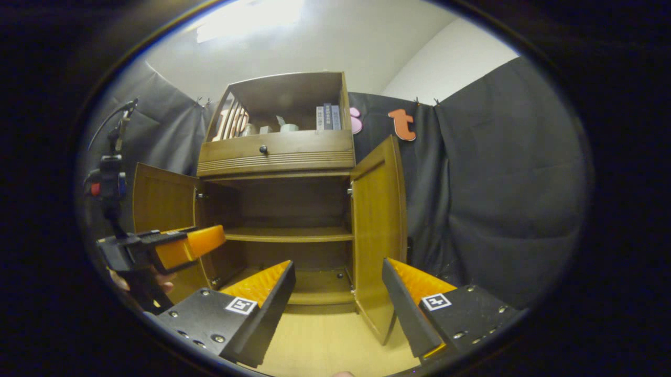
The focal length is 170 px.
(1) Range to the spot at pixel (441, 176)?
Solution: 95.5 centimetres
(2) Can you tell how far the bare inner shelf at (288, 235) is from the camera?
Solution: 51.7 centimetres
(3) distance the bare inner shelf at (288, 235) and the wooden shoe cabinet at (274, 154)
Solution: 29.7 centimetres
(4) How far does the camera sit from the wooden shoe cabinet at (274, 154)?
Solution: 48.2 centimetres
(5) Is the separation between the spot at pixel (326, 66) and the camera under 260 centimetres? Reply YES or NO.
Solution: YES
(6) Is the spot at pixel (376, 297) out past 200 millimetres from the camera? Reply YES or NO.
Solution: YES
